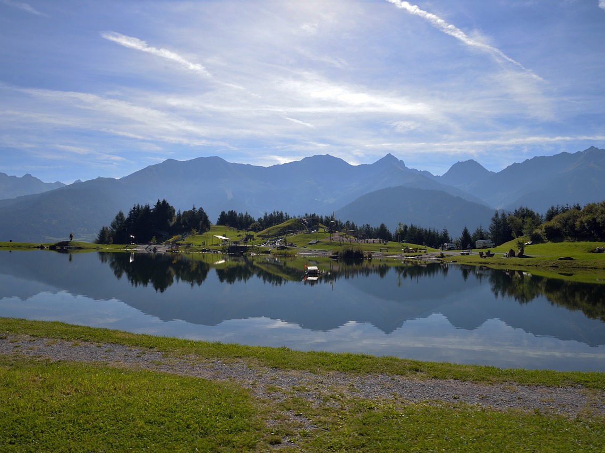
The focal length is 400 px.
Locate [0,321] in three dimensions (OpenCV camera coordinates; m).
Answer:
(-19.77, 6.28, 25.91)

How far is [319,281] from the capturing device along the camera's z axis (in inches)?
2753

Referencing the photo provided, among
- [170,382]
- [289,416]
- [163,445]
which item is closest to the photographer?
[163,445]

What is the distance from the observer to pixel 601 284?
59496 millimetres

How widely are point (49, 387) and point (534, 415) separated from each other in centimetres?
1691

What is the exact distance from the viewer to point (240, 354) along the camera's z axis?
20.1 m

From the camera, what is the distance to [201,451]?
34.4 ft

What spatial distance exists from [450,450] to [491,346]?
19.2 metres

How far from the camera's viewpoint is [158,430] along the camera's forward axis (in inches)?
451

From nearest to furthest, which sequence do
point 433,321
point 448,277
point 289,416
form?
point 289,416 → point 433,321 → point 448,277

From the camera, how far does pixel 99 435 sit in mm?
11113

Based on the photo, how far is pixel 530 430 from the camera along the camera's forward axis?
39.6ft

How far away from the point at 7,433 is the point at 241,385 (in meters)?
7.41

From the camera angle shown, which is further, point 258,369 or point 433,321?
point 433,321

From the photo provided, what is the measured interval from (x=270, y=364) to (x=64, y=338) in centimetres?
1245

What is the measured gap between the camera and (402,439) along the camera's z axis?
445 inches

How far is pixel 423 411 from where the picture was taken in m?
13.4

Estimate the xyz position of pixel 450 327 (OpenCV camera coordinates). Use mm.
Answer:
(12742, 8733, 34187)

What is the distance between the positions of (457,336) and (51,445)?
89.7ft

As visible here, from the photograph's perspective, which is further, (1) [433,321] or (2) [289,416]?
(1) [433,321]

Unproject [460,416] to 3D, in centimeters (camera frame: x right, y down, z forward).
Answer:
(521, 628, 1303)

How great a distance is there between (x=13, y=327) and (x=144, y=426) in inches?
710

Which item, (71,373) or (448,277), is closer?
(71,373)
